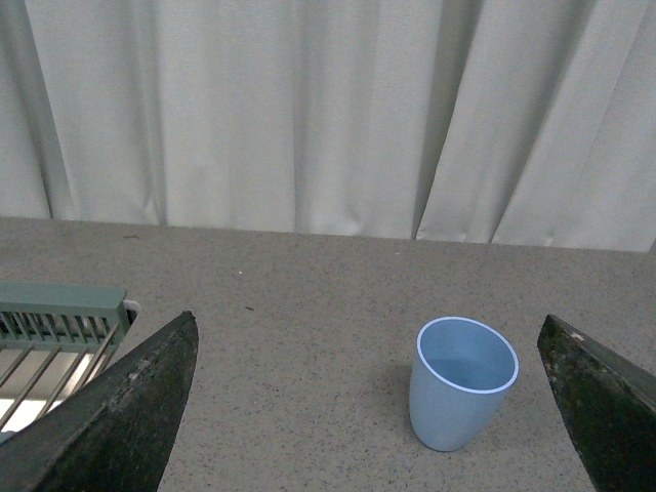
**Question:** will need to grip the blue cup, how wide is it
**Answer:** about 0.074 meters

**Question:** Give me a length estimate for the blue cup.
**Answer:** about 0.114 meters

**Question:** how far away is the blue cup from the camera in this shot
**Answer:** about 0.372 meters

